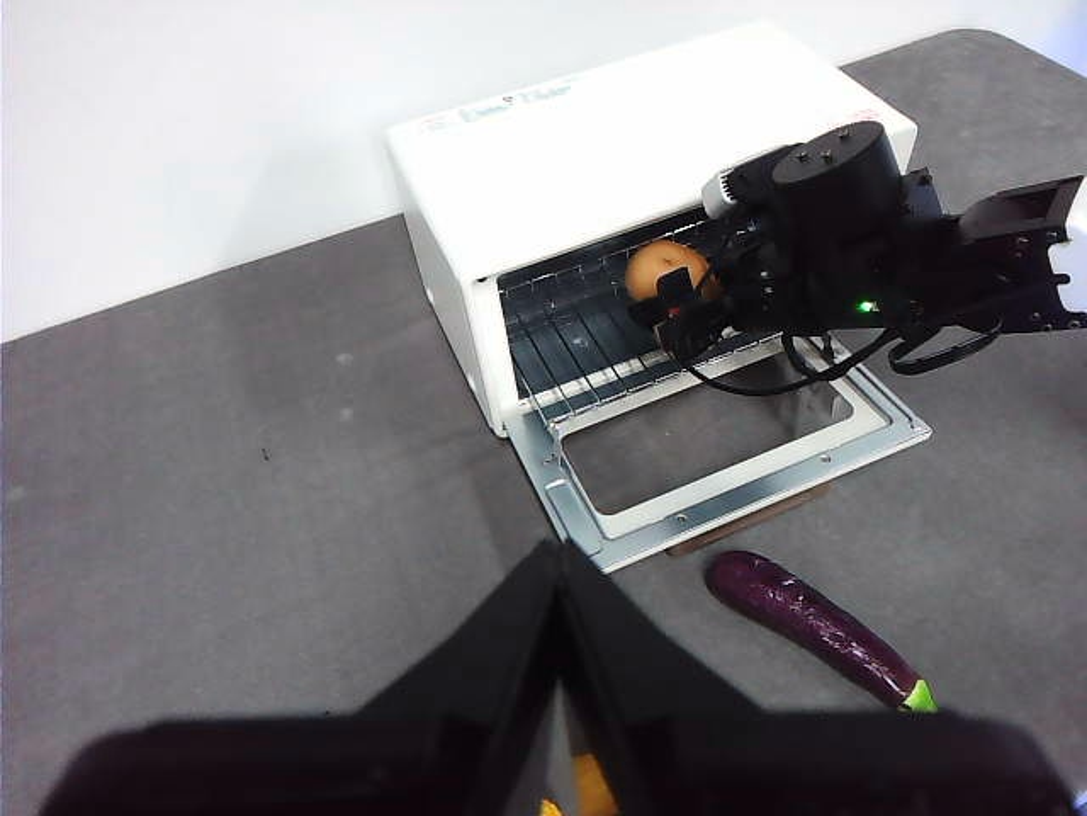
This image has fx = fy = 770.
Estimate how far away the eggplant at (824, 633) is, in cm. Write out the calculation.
Actual size ≈ 3.4 cm
Edge pixels: (813, 652), (839, 609)
Size in pixels = sqrt((839 - 813)^2 + (652 - 609)^2) = 50 px
Depth = focal length * actual size / size in pixels = 770 * 3.4 / 50 = 52.4 cm
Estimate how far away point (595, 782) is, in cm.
9.2
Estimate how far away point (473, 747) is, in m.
0.067
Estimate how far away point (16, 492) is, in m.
0.678
